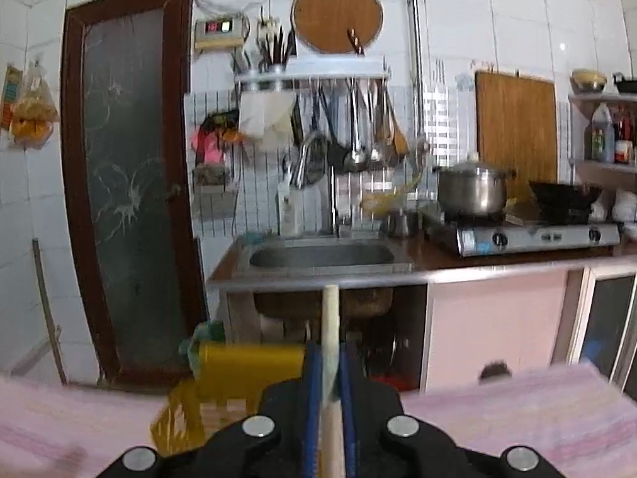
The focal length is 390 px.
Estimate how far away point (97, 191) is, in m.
1.497
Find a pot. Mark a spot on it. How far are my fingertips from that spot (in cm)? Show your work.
Where the fingertips would meet: at (331, 356), depth: about 12.9 cm
Pot: at (471, 187), depth: about 117.9 cm
Ahead = object depth - fingertip depth = 117.9 - 12.9 = 105.0 cm
Right of the fingertips: about 45.9 cm
Down from the fingertips: about -23.6 cm
Total distance = sqrt(ahead^2 + right^2 + down^2) = sqrt(105.0^2 + 45.9^2 + (-23.6)^2) = 117.0 cm
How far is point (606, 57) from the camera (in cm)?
147.6
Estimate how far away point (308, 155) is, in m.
1.388
